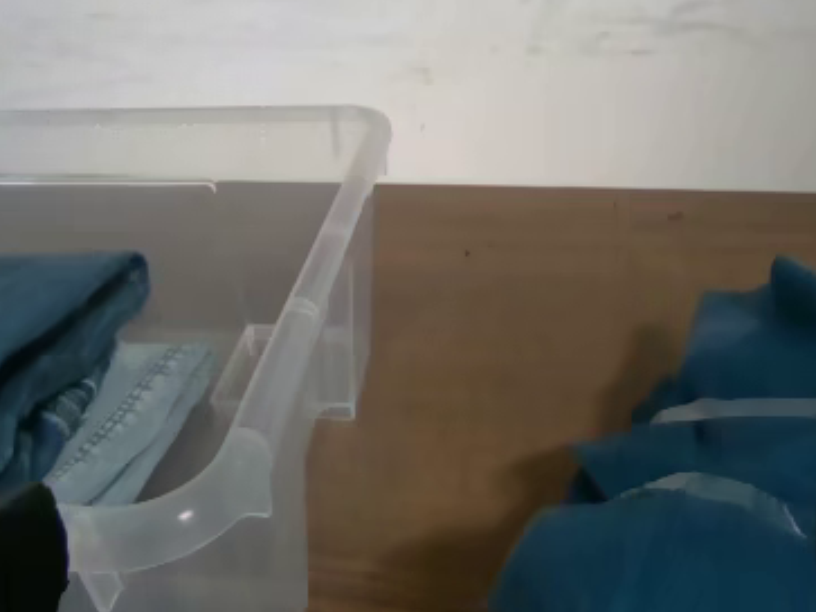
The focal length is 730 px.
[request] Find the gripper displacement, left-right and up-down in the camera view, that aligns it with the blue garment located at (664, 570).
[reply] right 6.9 centimetres, then down 8.9 centimetres
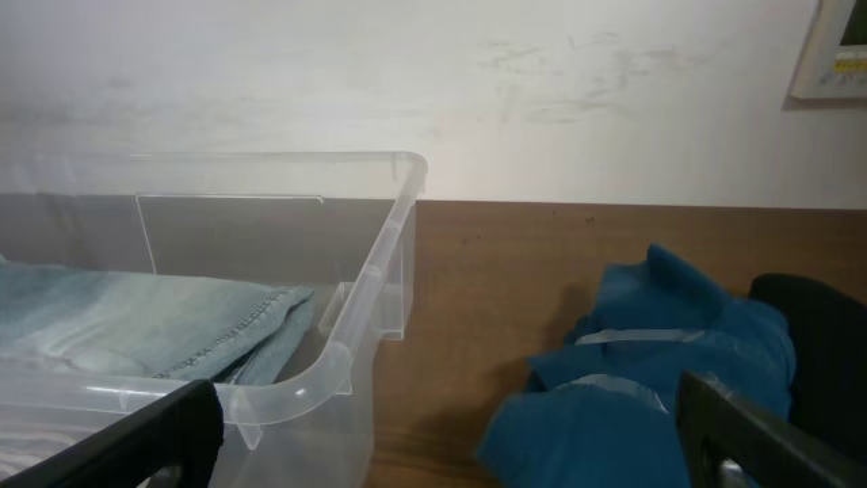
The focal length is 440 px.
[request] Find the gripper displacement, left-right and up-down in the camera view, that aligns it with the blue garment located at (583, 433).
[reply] right 6.9 centimetres, then down 8.9 centimetres
